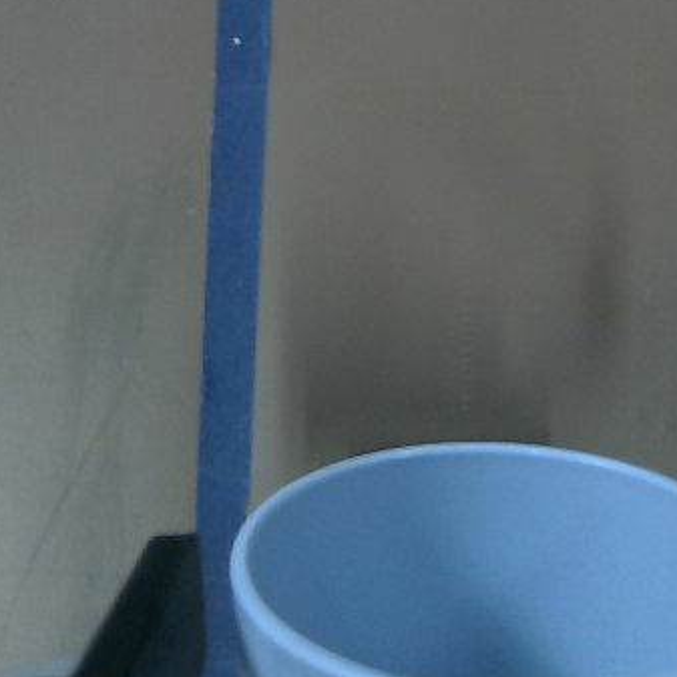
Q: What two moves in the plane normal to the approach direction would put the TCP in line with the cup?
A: left: 5 millimeters, then down: 9 millimeters
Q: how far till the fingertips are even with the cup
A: 11 millimeters
